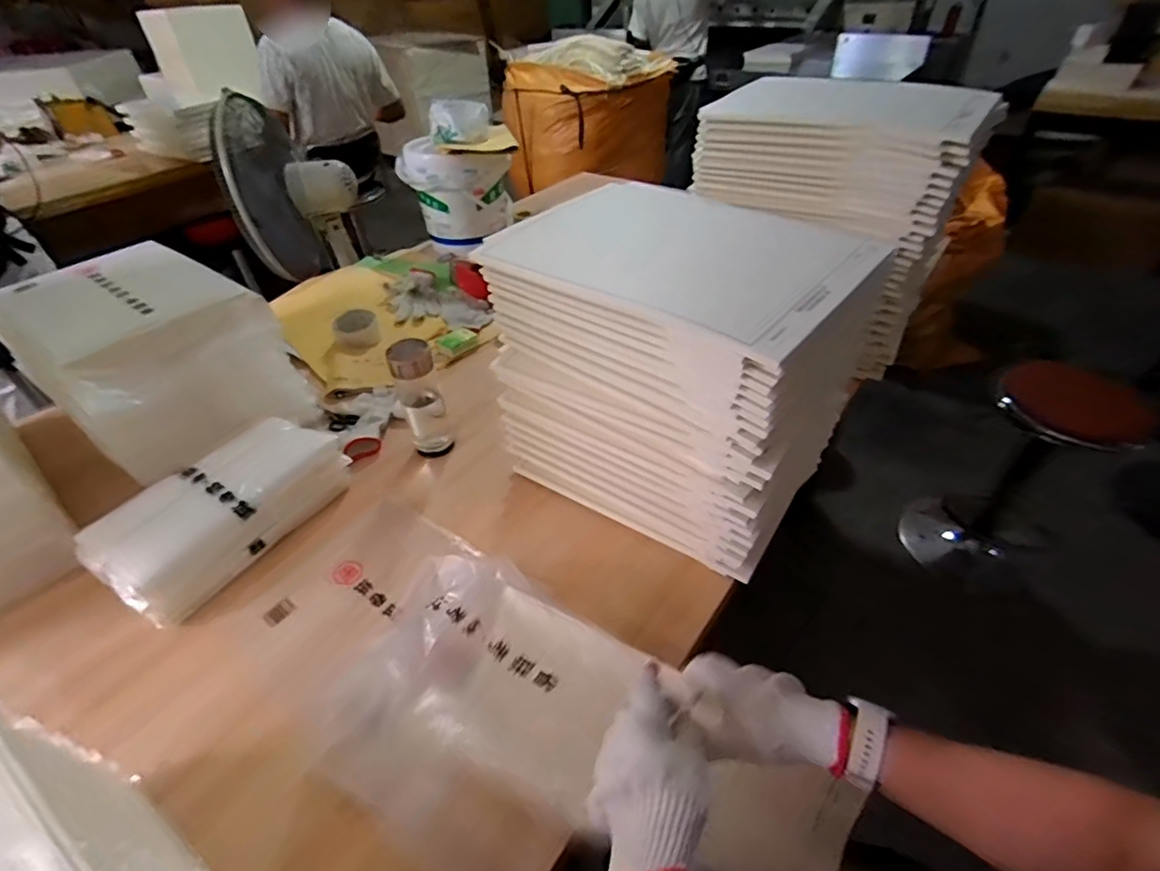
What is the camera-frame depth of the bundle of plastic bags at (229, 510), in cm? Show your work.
Opposite edges: (109, 588), (340, 442)
True span across the line of sight ≈ 38.4 cm
Span in the image = sqrt((340 - 109)^2 + (588 - 442)^2) = 273 px
Focal length ≈ 550 px
Depth = focal length * true span / span in the image = 550 * 38.4 / 273 = 77.4 cm
